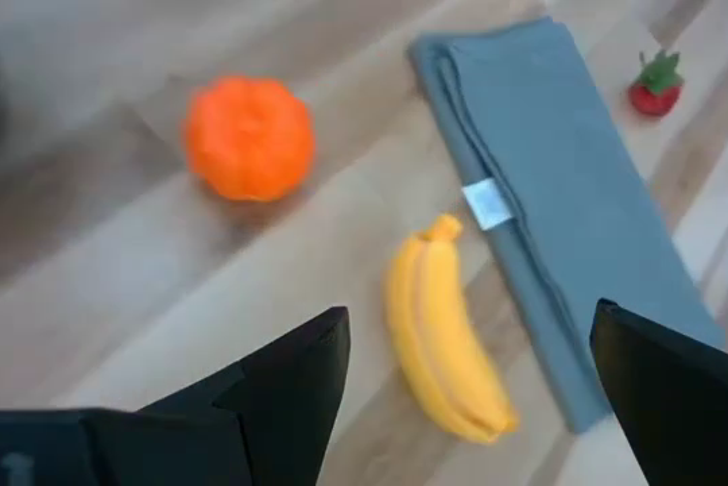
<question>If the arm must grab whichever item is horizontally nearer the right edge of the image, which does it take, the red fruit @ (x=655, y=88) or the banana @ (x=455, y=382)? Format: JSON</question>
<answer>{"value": "the red fruit"}</answer>
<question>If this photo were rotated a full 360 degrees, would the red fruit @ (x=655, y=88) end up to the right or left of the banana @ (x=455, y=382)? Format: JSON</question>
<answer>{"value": "right"}</answer>
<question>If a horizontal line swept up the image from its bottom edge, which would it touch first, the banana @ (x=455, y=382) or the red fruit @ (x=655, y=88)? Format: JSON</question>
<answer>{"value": "the banana"}</answer>
